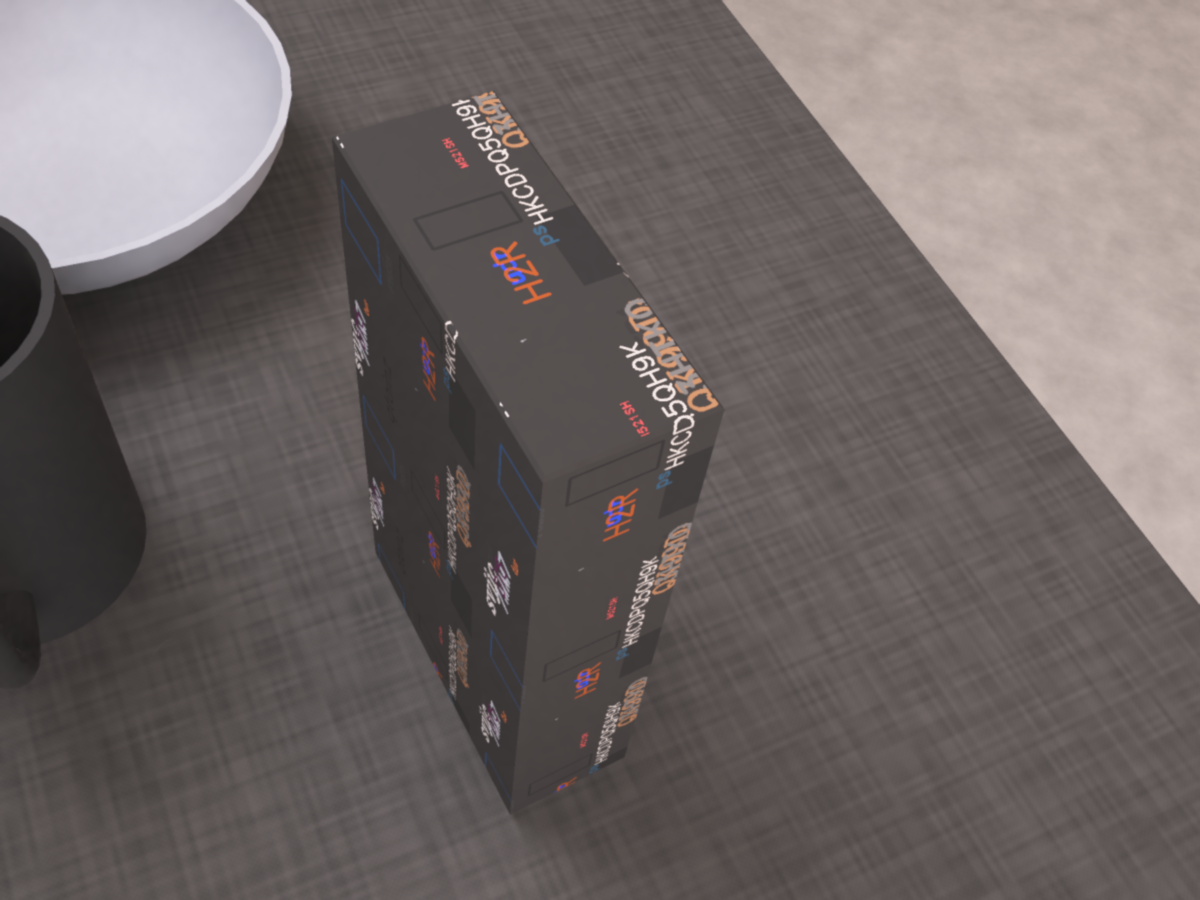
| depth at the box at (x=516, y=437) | 0.219 metres |
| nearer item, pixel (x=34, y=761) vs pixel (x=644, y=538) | pixel (x=644, y=538) |
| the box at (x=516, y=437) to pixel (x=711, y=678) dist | 0.183 metres |
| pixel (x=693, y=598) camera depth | 0.396 metres |
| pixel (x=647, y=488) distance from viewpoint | 0.236 metres |
